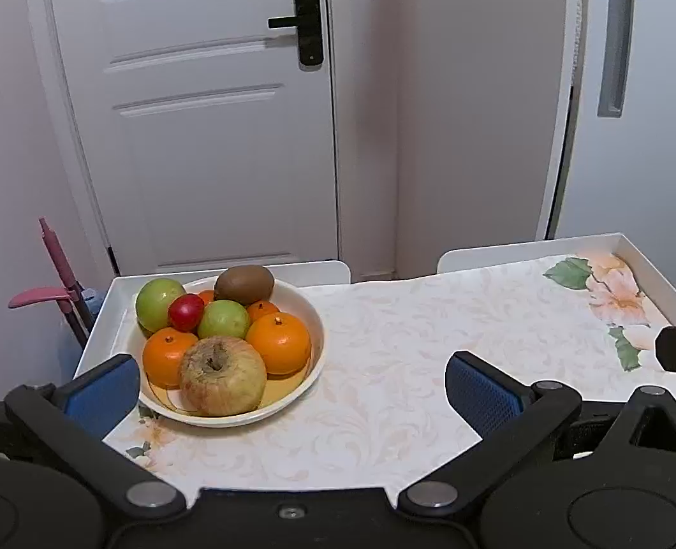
Can you tell me whether the surface at (282,138) or the wrinkled yellow apple seen at (222,377) is closer to the camera? Reply in plain English. Comparing the surface at (282,138) and the wrinkled yellow apple seen at (222,377), the smaller distance from the camera belongs to the wrinkled yellow apple seen at (222,377).
What's the as-the-crow-flies distance from the wrinkled yellow apple seen at (222,377) to the shallow cream ceramic bowl seen at (312,319)? Reply in plain English. The segment joining the wrinkled yellow apple seen at (222,377) and the shallow cream ceramic bowl seen at (312,319) has a length of 5.3 in.
Looking at this photo, would you say the shallow cream ceramic bowl seen at (312,319) is nearer to the camera than the surface at (221,482)? No.
Can you tell how far the surface at (349,518) is from the camera? Reply in plain English. The camera sees the surface at (349,518) at a depth of 2.3 in.
